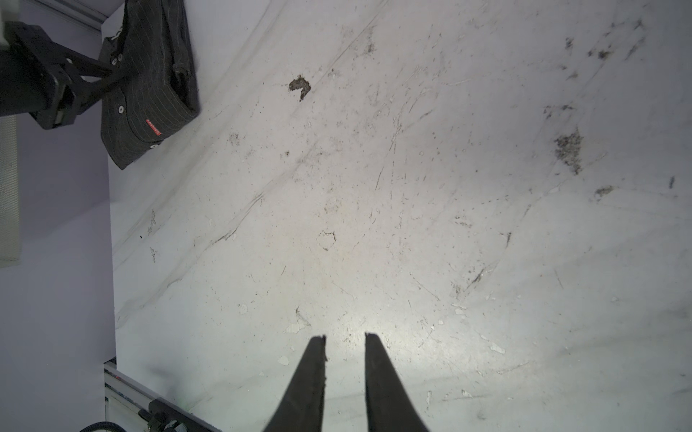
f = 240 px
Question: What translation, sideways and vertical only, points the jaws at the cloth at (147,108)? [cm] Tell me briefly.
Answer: Just 28.6 centimeters to the left and 5.0 centimeters up.

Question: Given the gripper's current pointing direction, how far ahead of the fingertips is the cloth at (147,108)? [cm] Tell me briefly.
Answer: Estimated 32.8 centimeters.

